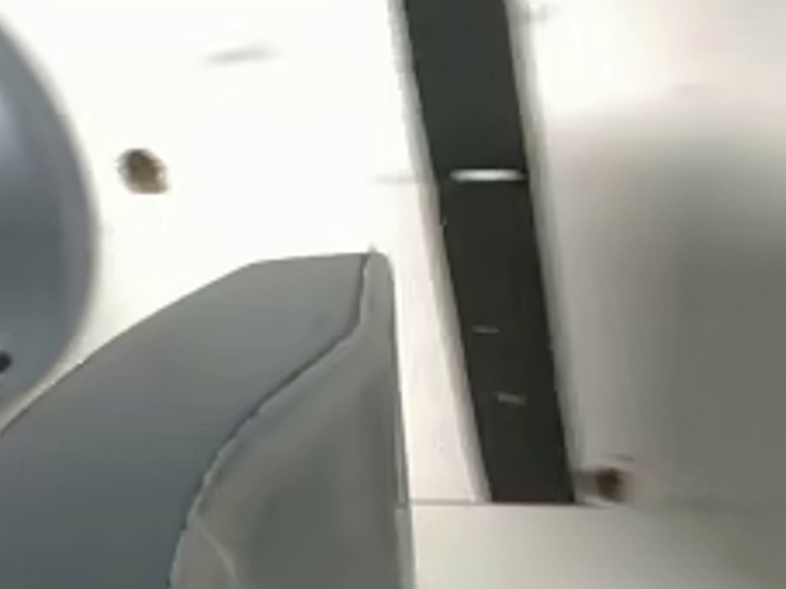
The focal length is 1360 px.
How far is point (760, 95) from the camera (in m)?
0.207
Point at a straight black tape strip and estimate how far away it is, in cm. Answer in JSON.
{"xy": [458, 77], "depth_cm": 21.9}
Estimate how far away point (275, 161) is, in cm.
23.6
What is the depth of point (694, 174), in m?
0.217
